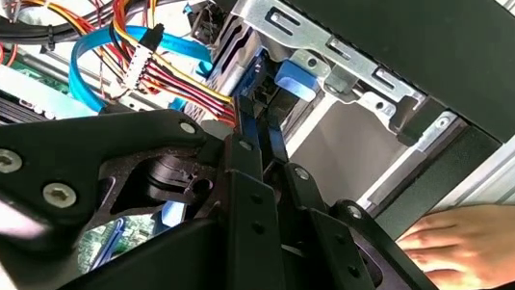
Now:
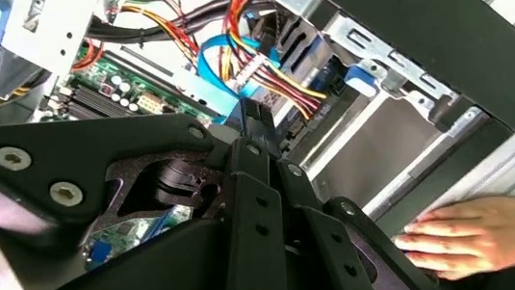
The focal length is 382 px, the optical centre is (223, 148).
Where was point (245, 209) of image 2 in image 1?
on the gripper
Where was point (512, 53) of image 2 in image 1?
[493, 37]
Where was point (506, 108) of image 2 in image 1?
[489, 111]
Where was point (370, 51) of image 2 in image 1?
[300, 39]
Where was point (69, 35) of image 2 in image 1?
out of view
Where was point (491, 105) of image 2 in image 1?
[467, 109]
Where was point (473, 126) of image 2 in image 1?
[447, 137]
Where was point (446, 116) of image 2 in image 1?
[411, 124]
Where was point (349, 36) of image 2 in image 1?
[269, 18]
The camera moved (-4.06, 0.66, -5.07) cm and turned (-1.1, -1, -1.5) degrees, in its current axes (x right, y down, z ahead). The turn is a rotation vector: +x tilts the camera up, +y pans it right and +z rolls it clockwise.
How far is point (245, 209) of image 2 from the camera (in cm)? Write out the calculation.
Same point in image 1: it moves with the camera, so can't triangulate
Depth: about 8.8 cm
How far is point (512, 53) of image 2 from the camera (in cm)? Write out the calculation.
Same point in image 1: (493, 37)
Lens distortion: small
Corrected for the turn = (493, 37) rotated by (1.1, 1, 1.5) degrees = (508, 35)
Disparity in y = 35 - 53 = -18 px
Pixels from centre = 35 - 148 = -113 px
Depth = (focal length * move down - pixels from centre * move ahead) / disparity = (382 * 0.66 - (-113) * (-5.07)) / (-18) = (252.12 - 572.91) / (-18) = -320.79 / (-18) = 17.8 cm
